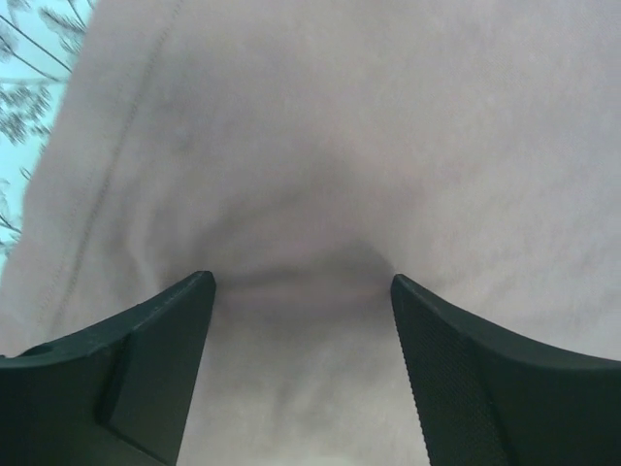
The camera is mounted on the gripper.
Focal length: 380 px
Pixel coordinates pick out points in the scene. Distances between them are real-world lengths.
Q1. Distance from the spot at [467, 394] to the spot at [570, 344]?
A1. 11.4 centimeters.

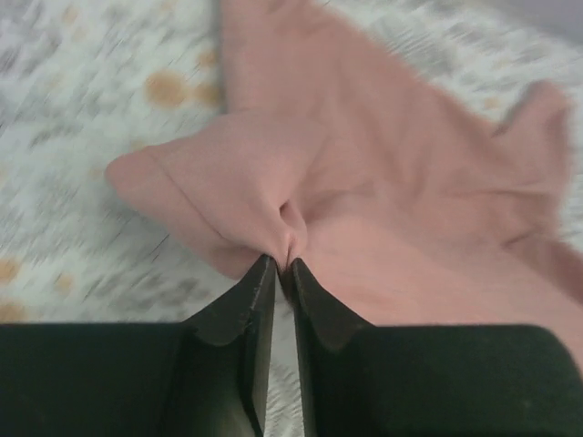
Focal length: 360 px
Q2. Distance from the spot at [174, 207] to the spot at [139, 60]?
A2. 20.5 centimeters.

